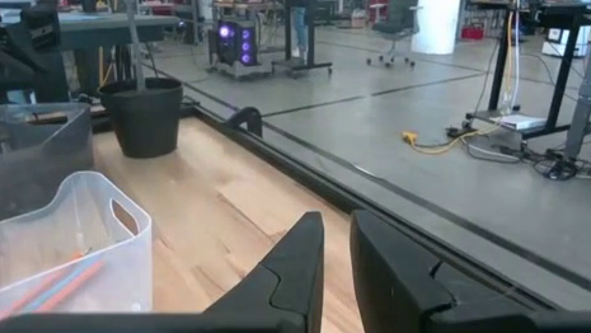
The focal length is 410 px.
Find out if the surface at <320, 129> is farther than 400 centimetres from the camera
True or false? false
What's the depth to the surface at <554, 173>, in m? 2.645 metres
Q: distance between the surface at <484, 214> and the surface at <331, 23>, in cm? 406.6 centimetres
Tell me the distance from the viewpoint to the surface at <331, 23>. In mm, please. 5578 millimetres
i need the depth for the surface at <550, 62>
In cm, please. 496.5 centimetres
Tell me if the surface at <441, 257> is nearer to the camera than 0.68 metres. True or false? true
